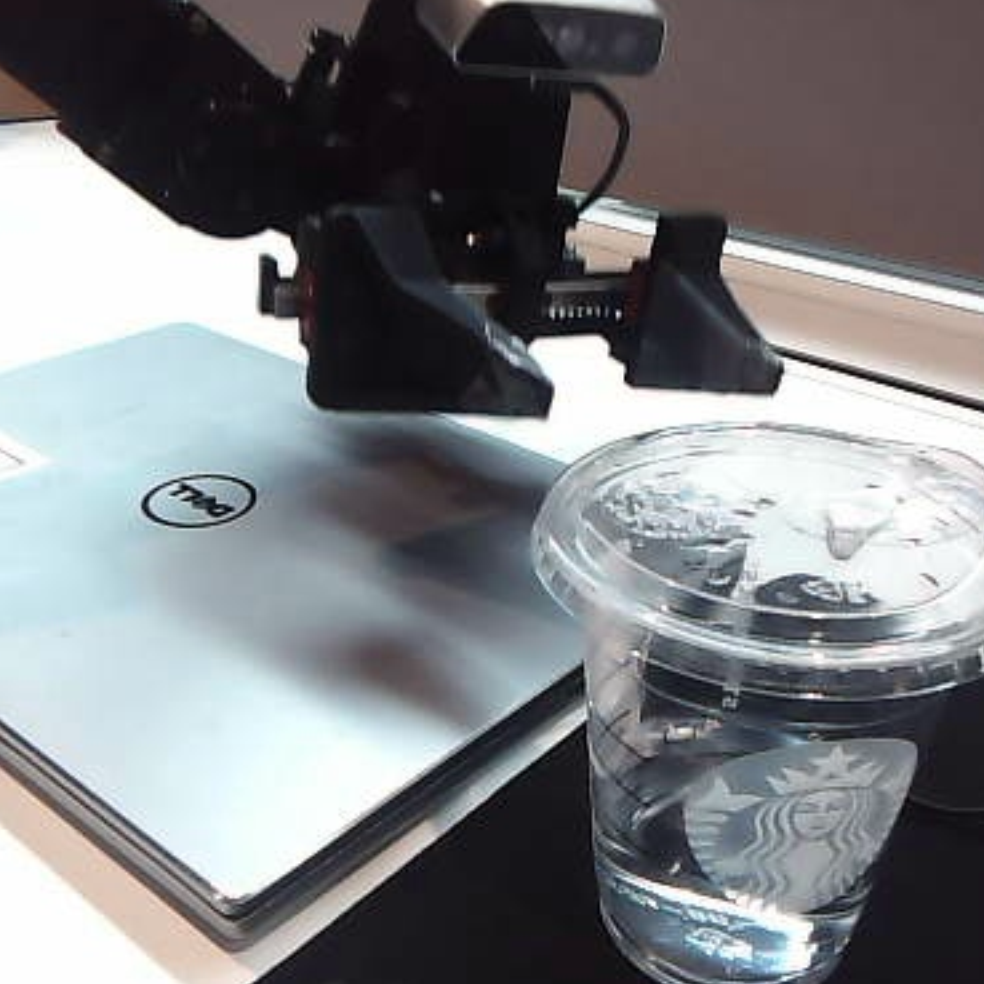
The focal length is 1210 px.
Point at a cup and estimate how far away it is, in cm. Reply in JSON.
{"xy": [774, 708], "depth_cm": 21.6}
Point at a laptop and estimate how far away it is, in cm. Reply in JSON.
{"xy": [150, 628], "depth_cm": 36.5}
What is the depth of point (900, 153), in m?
0.671
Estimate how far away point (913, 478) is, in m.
0.246
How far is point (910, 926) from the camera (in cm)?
28.1
